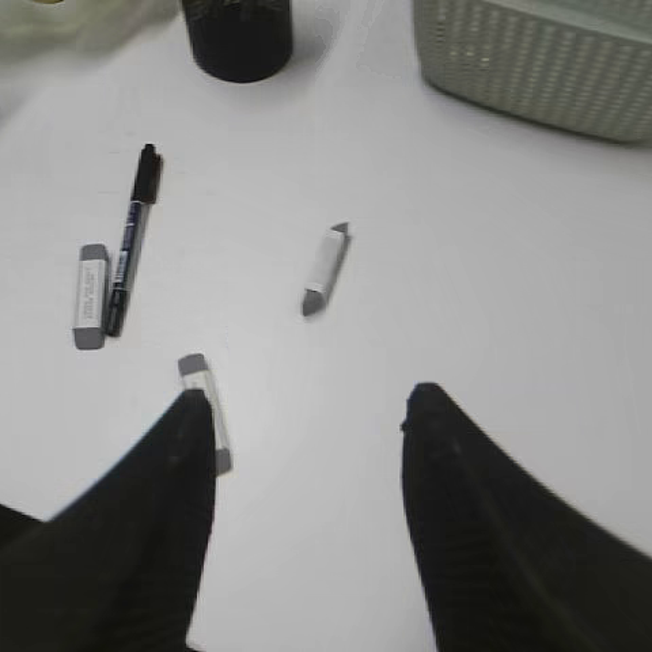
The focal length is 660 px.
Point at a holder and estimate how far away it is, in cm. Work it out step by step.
Location: (235, 33)
Edges: (189, 42), (292, 42)
Size in the image = 292 - 189 = 103 px
Real size ≈ 7.1 cm
Distance = focal length · real size / size in the image = 660 · 7.1 / 103 = 45.5 cm
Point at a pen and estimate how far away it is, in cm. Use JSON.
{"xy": [132, 238], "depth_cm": 39.2}
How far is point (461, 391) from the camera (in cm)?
35.5
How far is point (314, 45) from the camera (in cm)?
48.7
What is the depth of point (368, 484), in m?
0.331
